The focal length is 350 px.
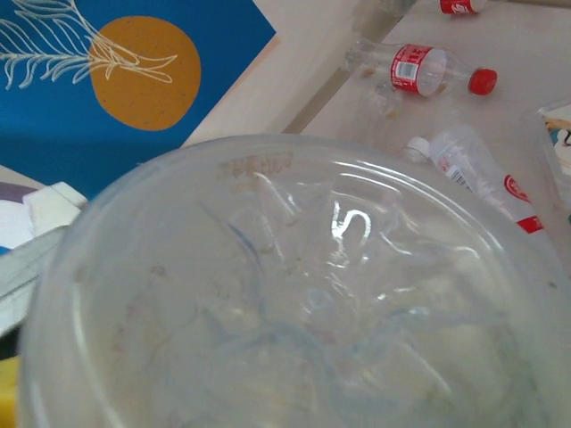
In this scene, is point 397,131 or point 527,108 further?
point 397,131

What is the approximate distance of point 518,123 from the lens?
1.349 ft

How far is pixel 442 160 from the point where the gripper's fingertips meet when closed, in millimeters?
365

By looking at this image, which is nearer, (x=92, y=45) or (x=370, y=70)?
(x=92, y=45)

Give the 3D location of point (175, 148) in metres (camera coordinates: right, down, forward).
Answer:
(-0.182, -0.110, 0.588)

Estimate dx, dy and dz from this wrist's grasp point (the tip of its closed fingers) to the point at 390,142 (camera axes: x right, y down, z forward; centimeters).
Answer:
(15.3, -13.8, 41.3)

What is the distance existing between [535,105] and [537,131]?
3.7 cm

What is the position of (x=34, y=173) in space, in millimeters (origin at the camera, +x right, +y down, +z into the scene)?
(-358, -58, 499)

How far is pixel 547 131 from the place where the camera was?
0.336 meters

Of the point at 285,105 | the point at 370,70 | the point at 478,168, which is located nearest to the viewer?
the point at 478,168

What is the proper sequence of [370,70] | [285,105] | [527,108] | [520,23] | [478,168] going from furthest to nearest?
[285,105] > [370,70] > [520,23] > [527,108] > [478,168]

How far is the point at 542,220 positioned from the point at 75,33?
0.586m

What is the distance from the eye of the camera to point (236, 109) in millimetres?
607

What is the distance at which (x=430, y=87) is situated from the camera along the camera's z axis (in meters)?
0.477

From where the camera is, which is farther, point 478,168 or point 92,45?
point 92,45

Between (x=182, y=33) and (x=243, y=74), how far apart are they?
114 millimetres

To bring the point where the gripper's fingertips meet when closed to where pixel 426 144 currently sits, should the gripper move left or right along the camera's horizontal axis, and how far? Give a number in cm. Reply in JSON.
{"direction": "right", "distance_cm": 17.5}

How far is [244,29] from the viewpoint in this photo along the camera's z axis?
1.781ft

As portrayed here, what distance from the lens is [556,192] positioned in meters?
0.358

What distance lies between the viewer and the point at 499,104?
43.5 centimetres

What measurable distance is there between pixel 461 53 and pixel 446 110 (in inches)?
3.96

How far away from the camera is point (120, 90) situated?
50.0 cm

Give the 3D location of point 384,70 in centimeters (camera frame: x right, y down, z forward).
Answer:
(15.8, -22.3, 54.4)

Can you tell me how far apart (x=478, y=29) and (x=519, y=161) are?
234 mm

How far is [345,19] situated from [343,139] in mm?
236

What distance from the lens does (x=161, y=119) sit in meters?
0.550
